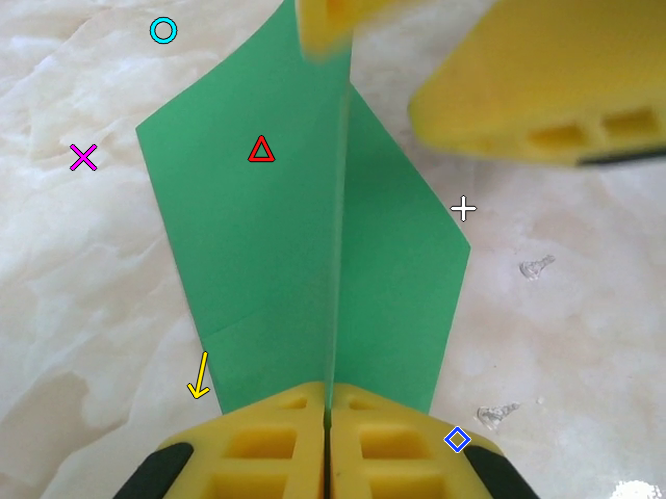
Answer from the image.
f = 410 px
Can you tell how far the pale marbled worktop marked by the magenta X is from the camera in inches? ~6.3 inches.
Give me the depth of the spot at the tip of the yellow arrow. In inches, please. ~4.6 inches.
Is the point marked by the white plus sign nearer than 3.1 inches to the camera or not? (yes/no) No.
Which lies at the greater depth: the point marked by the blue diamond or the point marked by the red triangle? The point marked by the red triangle.
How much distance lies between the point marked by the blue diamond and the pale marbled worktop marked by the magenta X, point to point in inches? ~6.5 inches.
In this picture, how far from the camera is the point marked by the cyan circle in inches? ~7.9 inches.
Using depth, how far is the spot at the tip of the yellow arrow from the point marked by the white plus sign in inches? ~4.4 inches.
